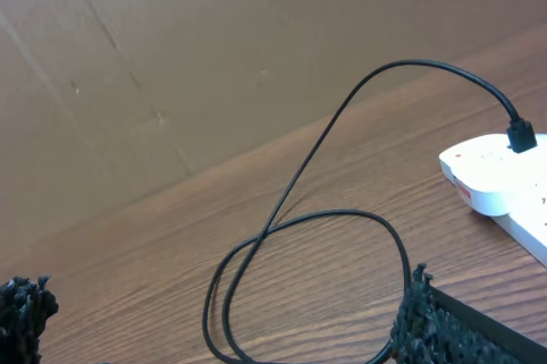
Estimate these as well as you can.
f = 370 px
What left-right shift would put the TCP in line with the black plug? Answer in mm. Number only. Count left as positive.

-206

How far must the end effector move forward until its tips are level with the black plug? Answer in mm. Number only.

169

